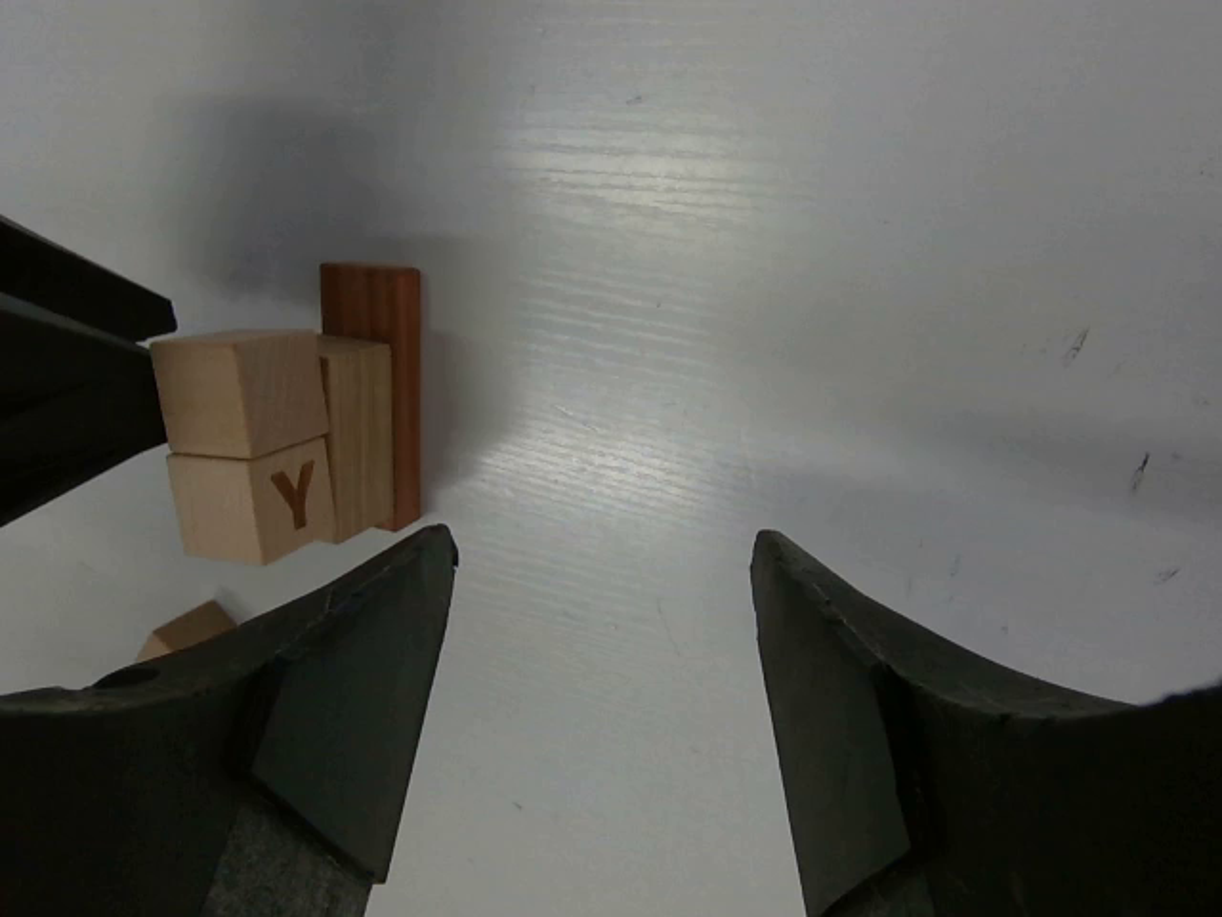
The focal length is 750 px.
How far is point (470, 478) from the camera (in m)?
0.260
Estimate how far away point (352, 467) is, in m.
0.230
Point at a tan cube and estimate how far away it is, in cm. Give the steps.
Location: (239, 392)
Edge pixels: (233, 333), (247, 457)
Span in pixels = √((247 − 233)² + (457 − 333)²) = 125 px
Actual span ≈ 3.1 cm
Distance = focal length × actual span ÷ span in pixels = 750 × 3.1 ÷ 125 = 18.6 cm
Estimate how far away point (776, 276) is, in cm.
20.8
